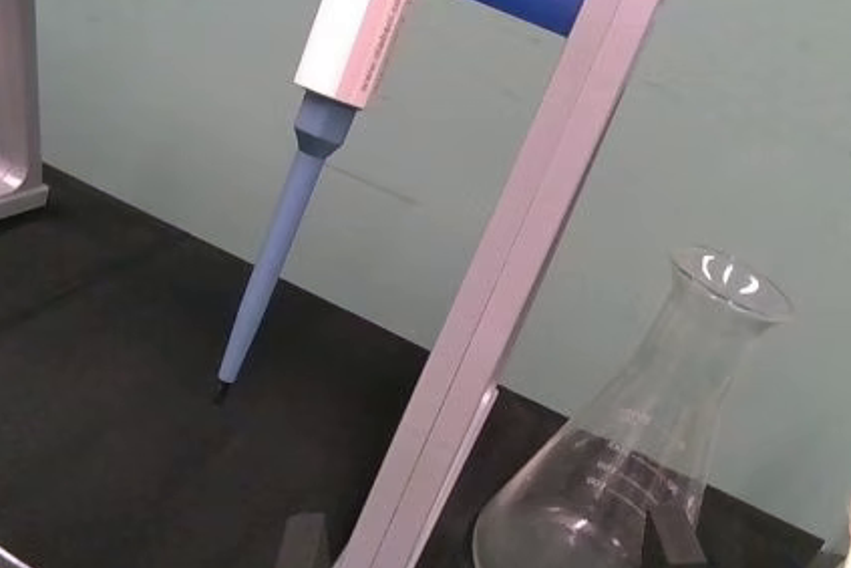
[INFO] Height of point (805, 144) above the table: 148 mm.
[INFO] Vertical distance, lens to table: 234 mm.
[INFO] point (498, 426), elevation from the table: 0 mm.
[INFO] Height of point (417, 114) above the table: 48 mm.
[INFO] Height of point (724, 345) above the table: 134 mm.
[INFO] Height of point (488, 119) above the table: 69 mm.
